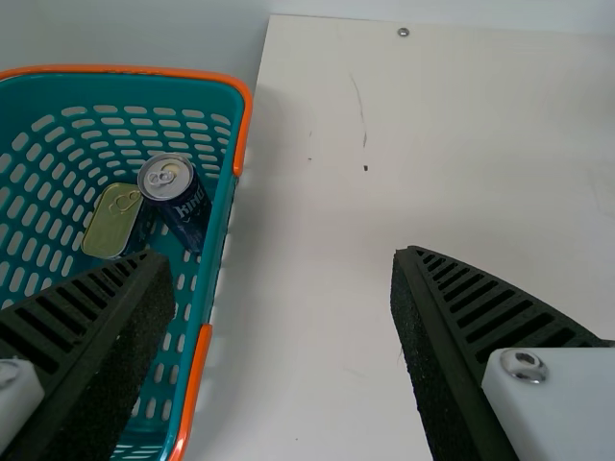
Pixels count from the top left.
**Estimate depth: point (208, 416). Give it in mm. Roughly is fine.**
291 millimetres or so.

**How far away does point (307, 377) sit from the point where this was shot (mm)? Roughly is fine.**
Roughly 303 millimetres.

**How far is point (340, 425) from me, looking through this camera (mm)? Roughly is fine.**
Depth: 288 millimetres.

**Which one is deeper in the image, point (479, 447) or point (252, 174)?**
Point (252, 174) is further.

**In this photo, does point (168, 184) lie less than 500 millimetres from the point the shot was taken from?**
Yes

